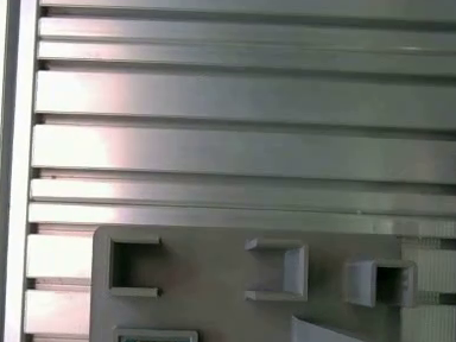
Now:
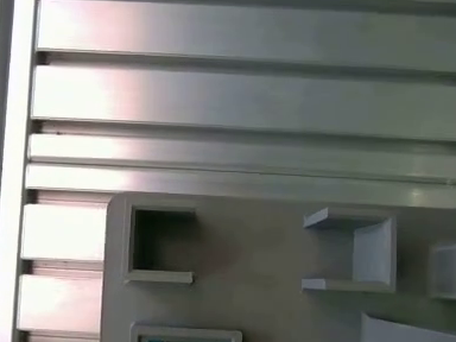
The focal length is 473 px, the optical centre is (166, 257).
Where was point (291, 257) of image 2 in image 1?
[236, 273]
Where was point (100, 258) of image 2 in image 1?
[88, 276]
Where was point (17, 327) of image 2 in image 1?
[24, 331]
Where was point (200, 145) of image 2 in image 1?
[165, 186]
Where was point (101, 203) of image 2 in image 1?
[89, 232]
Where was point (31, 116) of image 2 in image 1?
[32, 165]
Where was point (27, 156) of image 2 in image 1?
[30, 196]
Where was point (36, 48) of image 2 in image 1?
[35, 110]
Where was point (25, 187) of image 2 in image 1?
[28, 220]
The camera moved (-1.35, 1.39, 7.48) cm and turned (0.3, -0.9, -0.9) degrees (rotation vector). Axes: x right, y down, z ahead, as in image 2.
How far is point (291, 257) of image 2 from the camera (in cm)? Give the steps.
In image 1: (236, 273)
Lens distortion: small
With the camera's turn undone = (236, 273) rotated by (-0.3, 0.9, 0.9) degrees = (243, 277)
Shift in x = 243 - 291 = -48 px
Pixels from centre = 243 - 166 = 77 px
Depth = (focal length · move right - pixels from centre · move ahead) / shift = (473 · (-1.35) - 77 · 7.48) / (-48) = (-638.55 - 575.96) / (-48) = -1214.51 / (-48) = 25.3 cm
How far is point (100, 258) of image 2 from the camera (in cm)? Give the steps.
In image 1: (88, 276)
Lens distortion: small
With the camera's turn undone = (88, 276) rotated by (-0.3, 0.9, 0.9) degrees = (95, 277)
Shift in y = 277 - 258 = 19 px
Pixels from centre = 277 - 257 = 20 px
Depth = (focal length · move down - pixels from centre · move ahead) / shift = (473 · 1.39 - 20 · 7.48) / 19 = (657.47 - 149.6) / 19 = 507.87 / 19 = 26.7 cm
